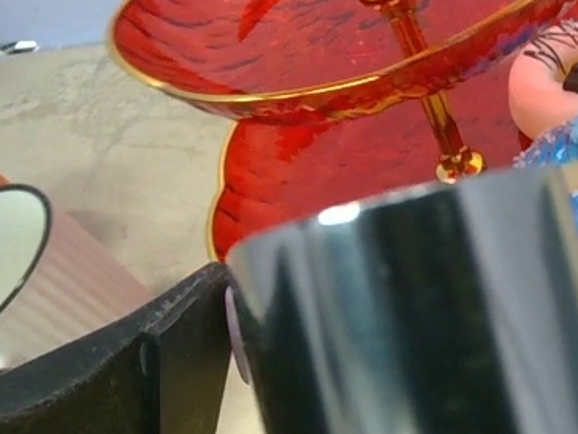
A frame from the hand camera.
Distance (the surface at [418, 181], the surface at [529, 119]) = 6.4 cm.
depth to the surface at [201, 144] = 44.7 cm.
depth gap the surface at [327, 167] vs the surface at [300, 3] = 10.3 cm.
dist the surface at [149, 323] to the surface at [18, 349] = 18.8 cm.
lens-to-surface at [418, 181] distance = 33.8 cm.
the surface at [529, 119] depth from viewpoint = 30.1 cm.
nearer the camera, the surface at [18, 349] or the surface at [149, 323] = The surface at [149, 323].
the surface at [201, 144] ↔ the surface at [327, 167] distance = 10.6 cm.
